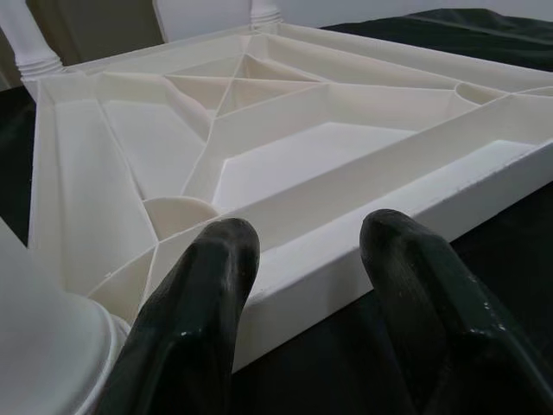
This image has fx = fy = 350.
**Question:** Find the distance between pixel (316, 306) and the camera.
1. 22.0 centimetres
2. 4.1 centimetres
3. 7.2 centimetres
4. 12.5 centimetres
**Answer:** 4

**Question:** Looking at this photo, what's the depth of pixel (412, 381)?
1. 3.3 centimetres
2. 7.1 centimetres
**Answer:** 2

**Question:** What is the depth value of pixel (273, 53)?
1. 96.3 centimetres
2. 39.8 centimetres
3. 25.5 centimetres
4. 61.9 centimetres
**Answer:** 2

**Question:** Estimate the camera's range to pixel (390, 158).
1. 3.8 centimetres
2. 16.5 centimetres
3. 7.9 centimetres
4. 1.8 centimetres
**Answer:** 2

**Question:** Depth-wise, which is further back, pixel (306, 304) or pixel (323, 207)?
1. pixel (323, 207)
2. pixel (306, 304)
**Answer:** 1

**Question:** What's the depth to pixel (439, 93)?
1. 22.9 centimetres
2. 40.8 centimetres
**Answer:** 1

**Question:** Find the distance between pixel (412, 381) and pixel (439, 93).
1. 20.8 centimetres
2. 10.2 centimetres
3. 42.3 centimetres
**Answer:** 1

